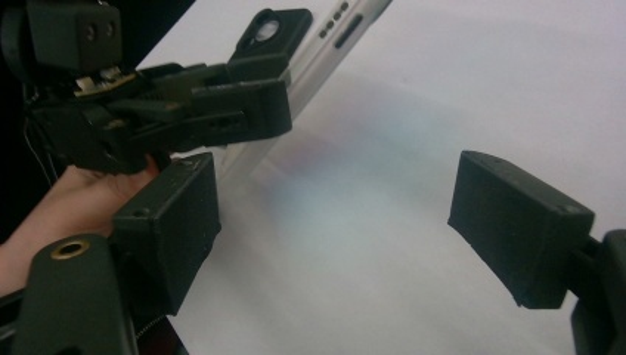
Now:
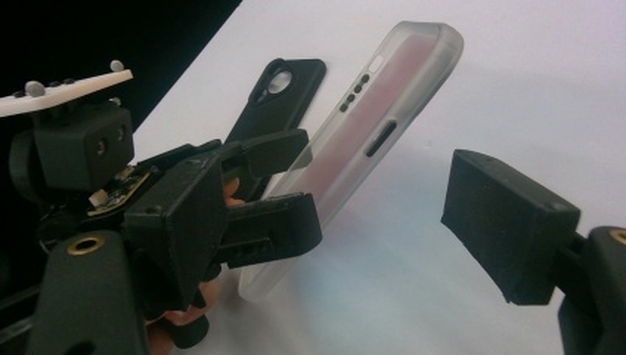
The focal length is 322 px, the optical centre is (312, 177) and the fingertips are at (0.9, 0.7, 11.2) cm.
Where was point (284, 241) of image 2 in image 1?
[257, 121]
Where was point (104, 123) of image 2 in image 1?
[94, 9]
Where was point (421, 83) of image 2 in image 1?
out of view
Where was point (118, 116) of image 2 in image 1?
[108, 10]
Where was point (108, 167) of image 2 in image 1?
[96, 57]
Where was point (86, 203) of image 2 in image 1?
[73, 86]
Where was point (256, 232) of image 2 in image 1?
[234, 110]
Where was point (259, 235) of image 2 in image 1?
[234, 110]
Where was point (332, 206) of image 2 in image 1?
[302, 97]
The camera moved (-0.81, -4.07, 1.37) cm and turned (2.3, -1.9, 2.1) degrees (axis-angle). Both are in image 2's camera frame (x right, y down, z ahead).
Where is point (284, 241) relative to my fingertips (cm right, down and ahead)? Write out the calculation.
Match in image 1: (257, 121)
Lens distortion: small
With the camera's turn undone = (257, 121) rotated by (-2.3, 1.9, -2.1) degrees = (266, 136)
Shift in y = 136 - 241 = -105 px
Pixels from centre = 136 - 177 = -41 px
Depth = (focal length × move down - pixels from centre × move ahead) / shift = (322 × (-4.07) - (-41) × 1.37) / (-105) = (-1310.54 - (-56.17)) / (-105) = -1254.37 / (-105) = 11.9 cm
Right of the camera = (x - centre x) × depth / focal length = (284 - 312) × 11.9 / 322 = -1.0 cm
Down from the camera = (y - centre y) × depth / focal length = (241 - 177) × 11.9 / 322 = 2.4 cm
Offset = (right, down, depth) - fingertips = (-1.0, 2.4, 11.9) - (0.9, 0.7, 11.2) = (-1.9, 1.7, 0.7) cm
Between the fingers? no
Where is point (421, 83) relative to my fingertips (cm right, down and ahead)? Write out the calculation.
Match in image 1: out of view, so can't triangulate
Depth ≈ 11.9 cm
Right of the camera = (x - centre x) × depth / focal length = (421 - 312) × 11.9 / 322 = 4.0 cm
Down from the camera = (y - centre y) × depth / focal length = (83 - 177) × 11.9 / 322 = -3.5 cm
Offset = (right, down, depth) - fingertips = (4.0, -3.5, 11.9) - (0.9, 0.7, 11.2) = (3.1, -4.2, 0.7) cm
Between the fingers? no
